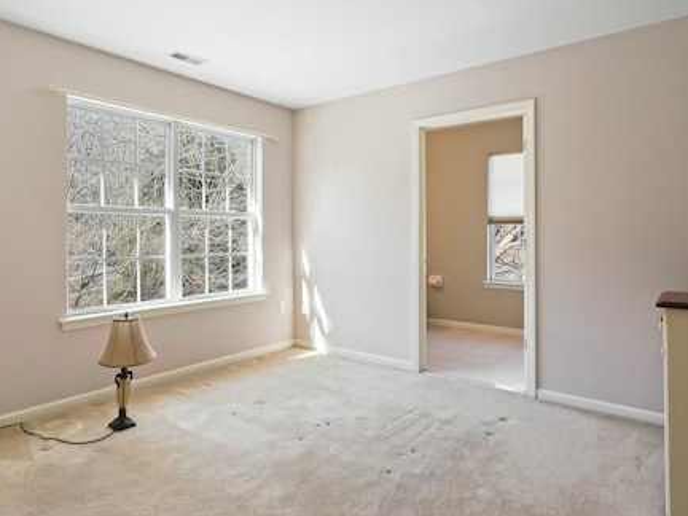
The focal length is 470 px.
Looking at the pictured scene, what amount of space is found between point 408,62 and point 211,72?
160cm

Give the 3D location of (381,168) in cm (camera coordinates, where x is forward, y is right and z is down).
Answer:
(435, 32, -84)

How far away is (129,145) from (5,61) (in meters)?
0.98

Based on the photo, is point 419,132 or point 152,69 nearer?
point 152,69

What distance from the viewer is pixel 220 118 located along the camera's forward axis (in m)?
4.09

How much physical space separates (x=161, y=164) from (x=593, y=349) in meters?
3.49

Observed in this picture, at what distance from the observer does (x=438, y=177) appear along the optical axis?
634cm

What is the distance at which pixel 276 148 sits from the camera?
471cm

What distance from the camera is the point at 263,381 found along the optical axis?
3798mm

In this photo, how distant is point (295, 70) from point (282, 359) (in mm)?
2612

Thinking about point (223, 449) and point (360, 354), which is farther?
point (360, 354)

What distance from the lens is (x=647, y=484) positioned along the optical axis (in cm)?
248

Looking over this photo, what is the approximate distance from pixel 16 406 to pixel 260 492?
5.89ft

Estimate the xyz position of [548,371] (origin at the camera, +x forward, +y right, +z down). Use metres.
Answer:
(3.61, 1.45, 0.81)

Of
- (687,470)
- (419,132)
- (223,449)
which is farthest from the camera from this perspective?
(419,132)

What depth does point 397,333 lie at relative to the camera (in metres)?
4.33

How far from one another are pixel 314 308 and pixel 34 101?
3.09 m

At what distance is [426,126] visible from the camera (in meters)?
4.12

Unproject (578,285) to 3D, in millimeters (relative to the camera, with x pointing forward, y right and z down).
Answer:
(3481, 1606, 184)

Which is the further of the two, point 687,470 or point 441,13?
point 441,13

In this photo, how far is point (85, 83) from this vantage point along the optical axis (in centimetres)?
307

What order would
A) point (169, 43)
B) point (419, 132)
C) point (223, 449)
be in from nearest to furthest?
point (223, 449), point (169, 43), point (419, 132)

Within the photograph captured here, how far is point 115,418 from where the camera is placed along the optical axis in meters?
2.95
